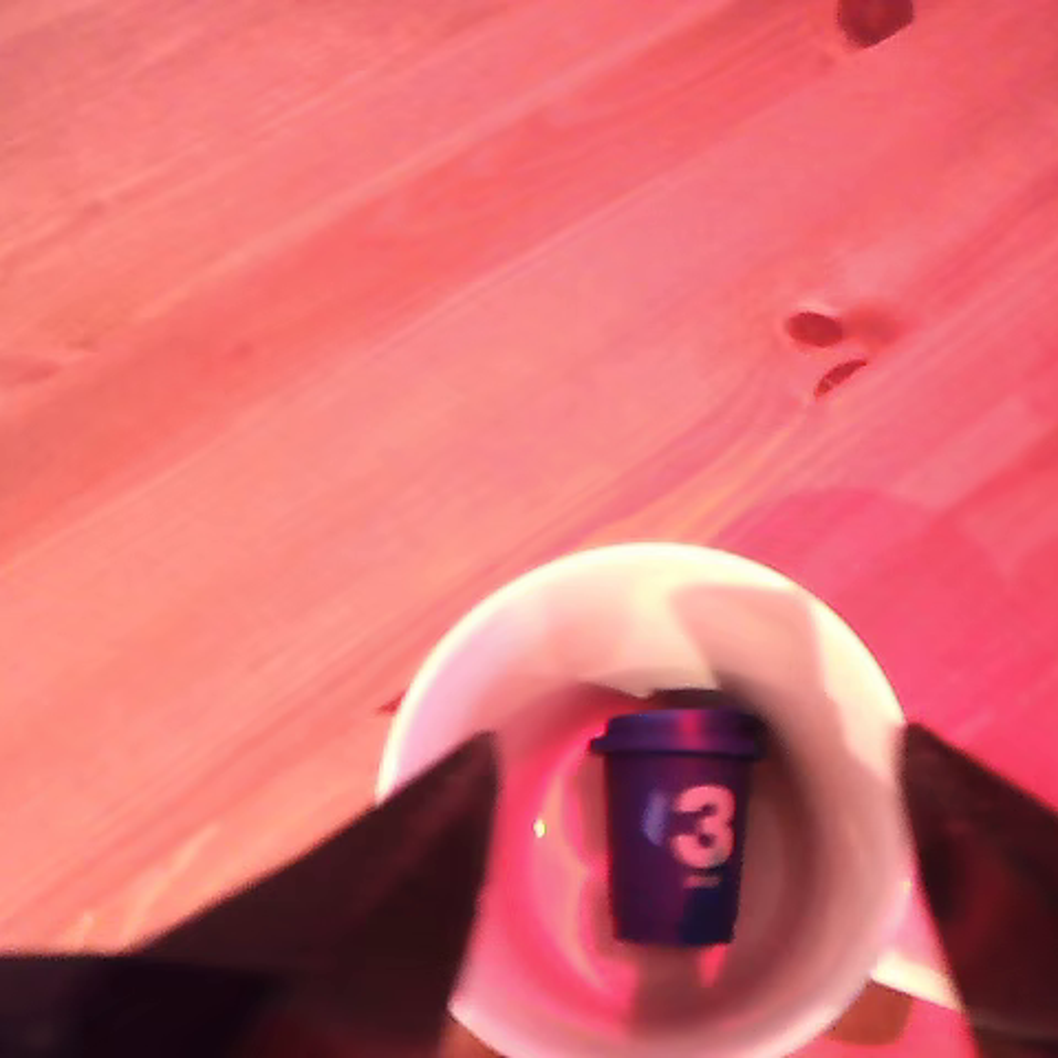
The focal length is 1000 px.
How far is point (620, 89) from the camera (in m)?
0.32
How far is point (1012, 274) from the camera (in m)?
0.29
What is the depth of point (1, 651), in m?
0.24
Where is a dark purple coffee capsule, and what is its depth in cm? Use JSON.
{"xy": [684, 823], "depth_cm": 17.9}
